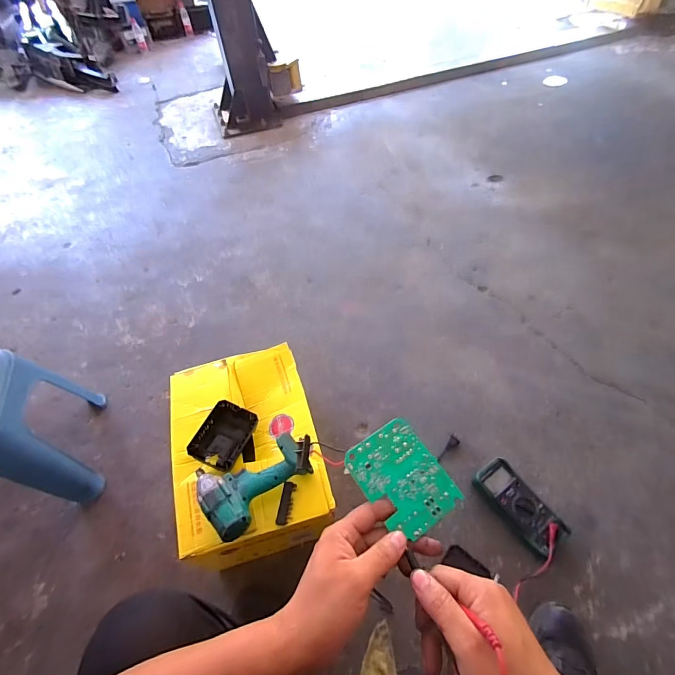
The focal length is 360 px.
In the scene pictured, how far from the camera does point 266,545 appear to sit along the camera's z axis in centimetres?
75.9

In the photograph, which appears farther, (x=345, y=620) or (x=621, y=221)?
(x=621, y=221)

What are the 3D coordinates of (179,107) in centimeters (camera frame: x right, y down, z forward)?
(-100.0, -145.4, 229.7)

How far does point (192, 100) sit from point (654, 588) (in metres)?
3.045

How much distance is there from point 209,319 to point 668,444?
1.306m

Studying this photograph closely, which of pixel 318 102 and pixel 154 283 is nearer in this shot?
pixel 154 283

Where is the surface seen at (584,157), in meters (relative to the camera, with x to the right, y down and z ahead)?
(1.208, -0.878, 1.773)

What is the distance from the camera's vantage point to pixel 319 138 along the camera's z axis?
196.2cm

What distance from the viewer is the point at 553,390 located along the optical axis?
0.970 meters

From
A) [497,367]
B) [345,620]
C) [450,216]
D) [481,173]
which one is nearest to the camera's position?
[345,620]

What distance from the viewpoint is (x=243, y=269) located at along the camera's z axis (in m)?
1.342

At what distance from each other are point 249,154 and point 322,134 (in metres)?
0.419

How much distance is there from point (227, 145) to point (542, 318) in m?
1.799

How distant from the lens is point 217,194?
1.667m

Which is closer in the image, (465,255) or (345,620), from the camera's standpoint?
(345,620)

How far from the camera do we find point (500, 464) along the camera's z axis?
835mm

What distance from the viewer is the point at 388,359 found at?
1087mm

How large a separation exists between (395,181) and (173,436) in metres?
1.413

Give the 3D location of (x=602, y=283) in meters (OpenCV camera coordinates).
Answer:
(0.859, -0.173, 1.173)

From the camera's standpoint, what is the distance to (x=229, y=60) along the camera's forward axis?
184.1cm

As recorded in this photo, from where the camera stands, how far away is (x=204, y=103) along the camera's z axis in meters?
2.292

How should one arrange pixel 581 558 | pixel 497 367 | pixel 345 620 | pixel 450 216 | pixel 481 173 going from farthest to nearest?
pixel 481 173
pixel 450 216
pixel 497 367
pixel 581 558
pixel 345 620

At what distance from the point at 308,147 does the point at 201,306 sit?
3.754 feet
